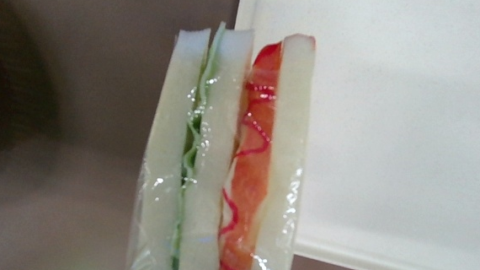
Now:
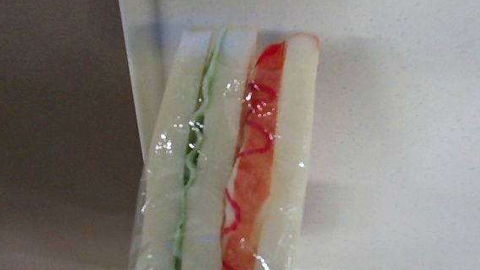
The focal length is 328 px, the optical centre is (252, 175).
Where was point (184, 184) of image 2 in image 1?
moved
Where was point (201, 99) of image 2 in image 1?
moved
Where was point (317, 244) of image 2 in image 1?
[314, 198]
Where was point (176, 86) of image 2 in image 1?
moved
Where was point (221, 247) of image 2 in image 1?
moved
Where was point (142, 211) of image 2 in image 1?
moved
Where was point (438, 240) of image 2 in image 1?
[390, 200]
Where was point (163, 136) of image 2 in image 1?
moved
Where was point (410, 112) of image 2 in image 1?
[381, 115]
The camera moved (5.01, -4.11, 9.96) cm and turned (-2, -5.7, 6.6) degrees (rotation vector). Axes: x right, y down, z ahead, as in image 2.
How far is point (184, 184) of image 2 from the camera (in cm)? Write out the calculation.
Same point in image 1: it moved, so can't triangulate
Depth by eye ≈ 10.9 cm
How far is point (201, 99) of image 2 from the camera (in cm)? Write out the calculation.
Same point in image 1: it moved, so can't triangulate
Depth by eye ≈ 11.7 cm
